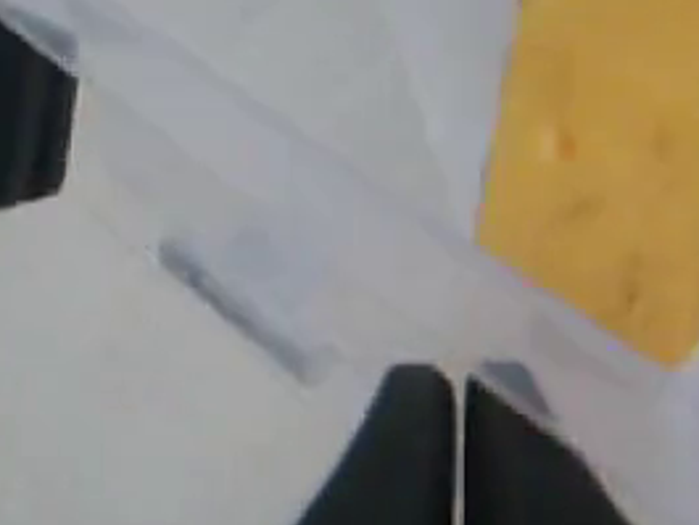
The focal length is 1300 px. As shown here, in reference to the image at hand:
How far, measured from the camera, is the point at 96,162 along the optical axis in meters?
0.455

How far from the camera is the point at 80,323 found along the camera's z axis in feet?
1.368

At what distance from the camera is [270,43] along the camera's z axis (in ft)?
1.498

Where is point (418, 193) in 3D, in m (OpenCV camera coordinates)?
(0.021, -0.021, 0.393)

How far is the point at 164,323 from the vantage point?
1.338ft

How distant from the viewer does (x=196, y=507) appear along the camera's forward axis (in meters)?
0.369

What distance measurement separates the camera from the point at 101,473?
38.4 cm

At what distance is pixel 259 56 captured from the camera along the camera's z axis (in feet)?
1.490

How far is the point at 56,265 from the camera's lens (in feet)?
1.421

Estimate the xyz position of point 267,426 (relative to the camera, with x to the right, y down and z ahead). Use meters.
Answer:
(-0.022, 0.045, 0.377)
